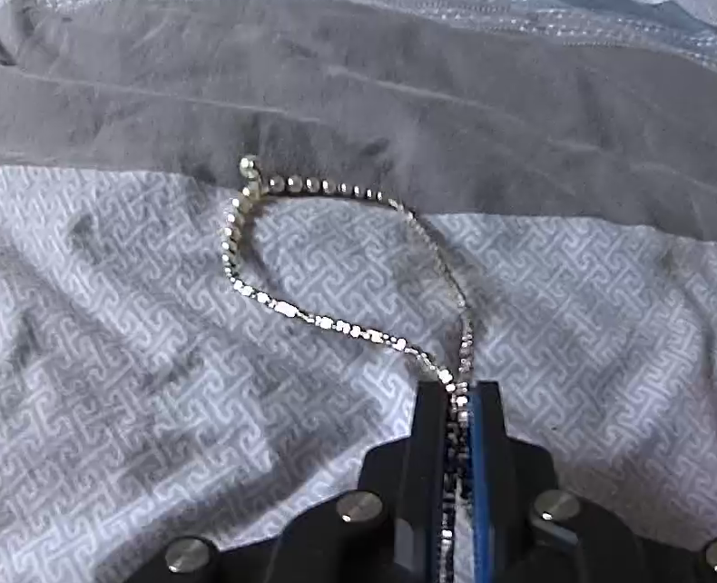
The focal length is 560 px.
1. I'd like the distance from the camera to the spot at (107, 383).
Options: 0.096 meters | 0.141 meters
0.141 meters
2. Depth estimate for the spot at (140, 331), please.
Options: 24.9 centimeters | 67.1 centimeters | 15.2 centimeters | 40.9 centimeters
15.2 centimeters
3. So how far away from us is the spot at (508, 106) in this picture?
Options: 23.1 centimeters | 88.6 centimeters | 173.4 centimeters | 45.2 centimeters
23.1 centimeters
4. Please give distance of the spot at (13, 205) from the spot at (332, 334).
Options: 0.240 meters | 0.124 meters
0.124 meters
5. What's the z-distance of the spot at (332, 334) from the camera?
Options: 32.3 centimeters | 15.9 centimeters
15.9 centimeters
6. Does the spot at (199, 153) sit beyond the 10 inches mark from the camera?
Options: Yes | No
No
